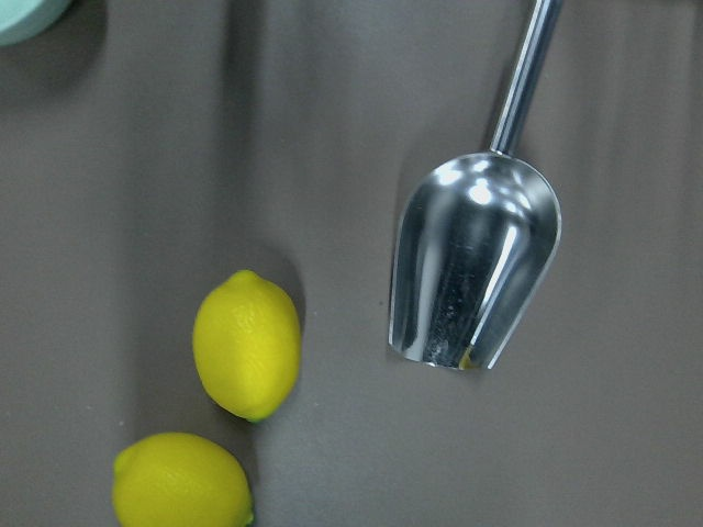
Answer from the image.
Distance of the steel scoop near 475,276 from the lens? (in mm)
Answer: about 322 mm
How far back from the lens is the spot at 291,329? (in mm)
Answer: about 306 mm
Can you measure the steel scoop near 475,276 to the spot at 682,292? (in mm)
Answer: about 158 mm
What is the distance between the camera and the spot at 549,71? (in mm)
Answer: about 341 mm
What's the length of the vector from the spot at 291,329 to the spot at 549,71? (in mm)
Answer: about 242 mm
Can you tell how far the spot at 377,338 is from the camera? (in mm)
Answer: about 351 mm
